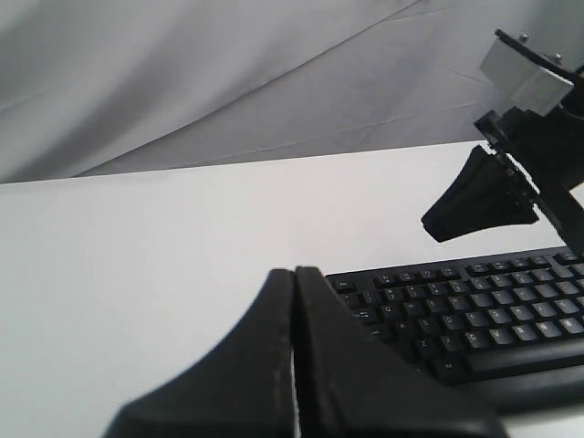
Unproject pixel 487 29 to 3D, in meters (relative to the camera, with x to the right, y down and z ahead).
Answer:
(0.427, -0.366, 0.982)

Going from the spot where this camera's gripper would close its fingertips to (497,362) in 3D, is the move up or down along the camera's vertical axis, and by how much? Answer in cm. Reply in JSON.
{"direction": "down", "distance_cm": 8.4}

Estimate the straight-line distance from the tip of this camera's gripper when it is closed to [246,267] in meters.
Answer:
0.334

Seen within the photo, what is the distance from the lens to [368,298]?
367 mm

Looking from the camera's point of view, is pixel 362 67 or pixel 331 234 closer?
pixel 331 234

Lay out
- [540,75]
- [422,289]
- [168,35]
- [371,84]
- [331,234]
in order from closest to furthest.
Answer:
[540,75]
[422,289]
[331,234]
[168,35]
[371,84]

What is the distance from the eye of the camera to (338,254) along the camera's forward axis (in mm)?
466

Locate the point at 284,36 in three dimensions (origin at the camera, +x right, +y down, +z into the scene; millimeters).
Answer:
(-12, -320, 885)

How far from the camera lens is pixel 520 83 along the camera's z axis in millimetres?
259

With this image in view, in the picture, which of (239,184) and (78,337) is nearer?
(78,337)

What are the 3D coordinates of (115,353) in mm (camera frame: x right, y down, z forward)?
(-139, 123, 361)

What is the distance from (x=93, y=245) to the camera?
0.486 m

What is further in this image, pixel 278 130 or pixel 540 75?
pixel 278 130

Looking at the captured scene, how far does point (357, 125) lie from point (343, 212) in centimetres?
58.7

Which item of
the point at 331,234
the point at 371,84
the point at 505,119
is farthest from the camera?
the point at 371,84

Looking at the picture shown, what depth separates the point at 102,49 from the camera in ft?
2.640

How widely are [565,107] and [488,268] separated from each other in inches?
6.87

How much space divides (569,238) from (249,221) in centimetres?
32.7

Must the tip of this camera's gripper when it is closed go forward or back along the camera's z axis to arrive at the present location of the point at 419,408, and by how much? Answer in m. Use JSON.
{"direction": "back", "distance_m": 0.070}

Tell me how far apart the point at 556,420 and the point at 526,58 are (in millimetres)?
236

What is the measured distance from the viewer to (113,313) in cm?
40.0

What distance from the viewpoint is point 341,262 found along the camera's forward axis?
1.489 feet

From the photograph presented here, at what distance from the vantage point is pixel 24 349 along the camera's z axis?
36.7 cm

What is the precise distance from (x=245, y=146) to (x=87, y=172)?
33.8 cm

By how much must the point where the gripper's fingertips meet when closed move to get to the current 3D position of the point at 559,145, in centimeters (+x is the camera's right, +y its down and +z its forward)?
(16.0, -6.4, 15.2)

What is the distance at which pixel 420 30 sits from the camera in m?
0.965

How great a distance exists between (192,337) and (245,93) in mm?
662
